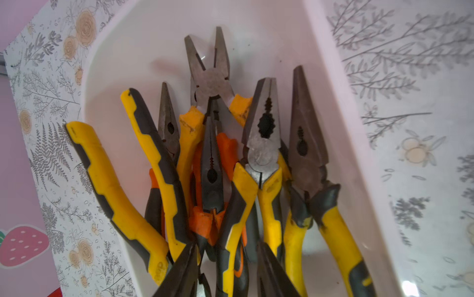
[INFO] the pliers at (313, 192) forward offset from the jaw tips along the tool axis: 1.4 centimetres
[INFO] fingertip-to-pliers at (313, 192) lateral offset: right 4.8 centimetres
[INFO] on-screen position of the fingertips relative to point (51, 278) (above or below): above
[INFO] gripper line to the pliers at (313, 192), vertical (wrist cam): up 2.6 centimetres
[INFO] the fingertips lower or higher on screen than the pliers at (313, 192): lower
